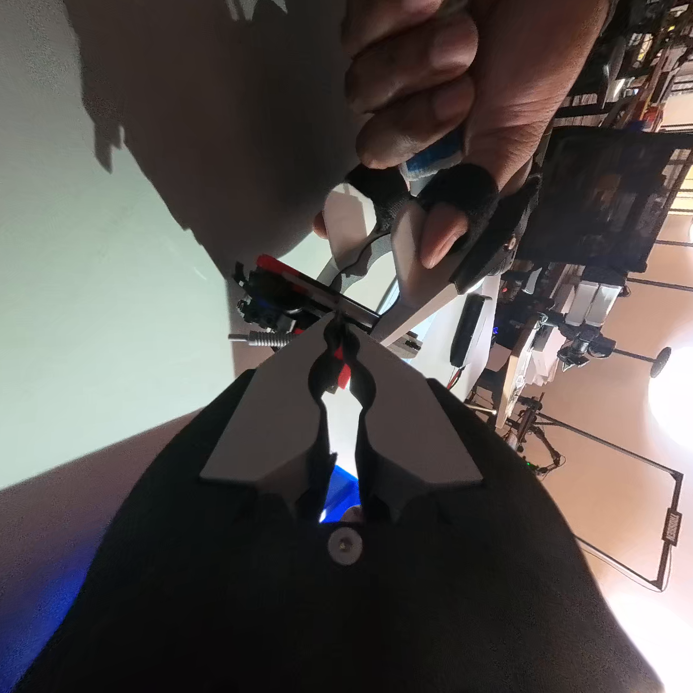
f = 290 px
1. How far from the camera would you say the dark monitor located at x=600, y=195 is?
106.9 cm
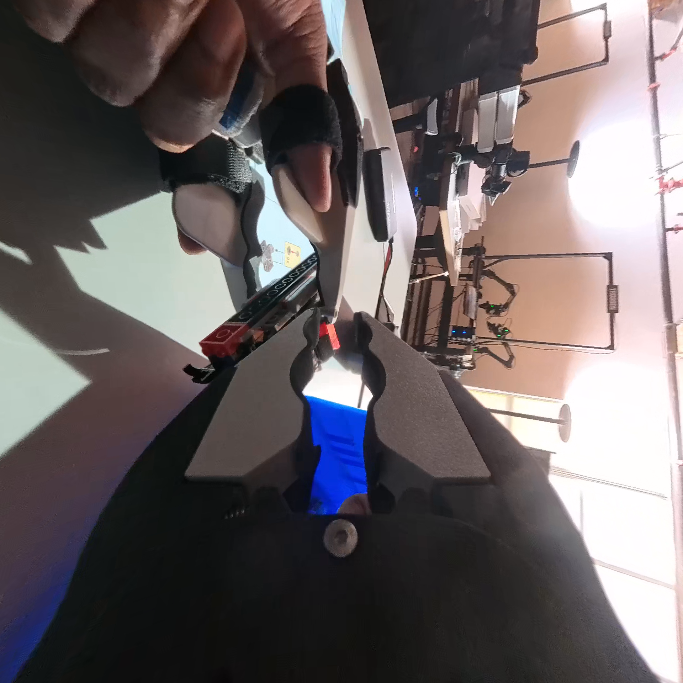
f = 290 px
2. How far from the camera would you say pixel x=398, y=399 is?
8.5 cm
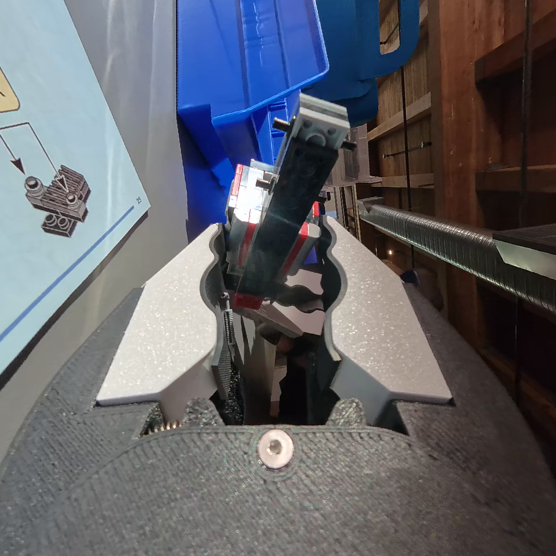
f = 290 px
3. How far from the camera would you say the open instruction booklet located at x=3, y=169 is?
6.7 cm
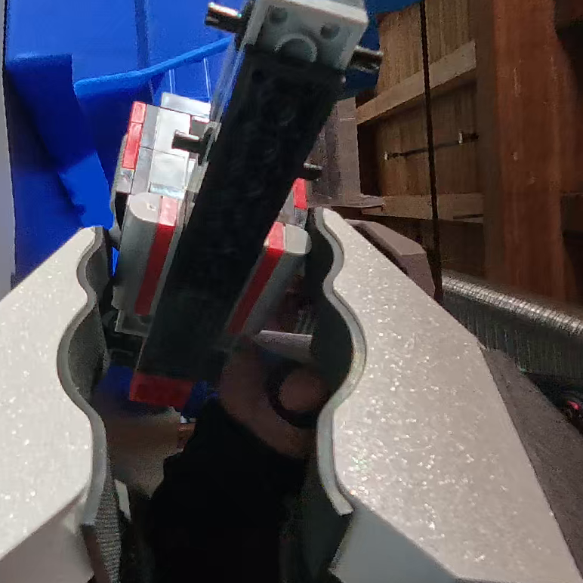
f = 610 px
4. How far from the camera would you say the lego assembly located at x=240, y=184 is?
10.9 cm
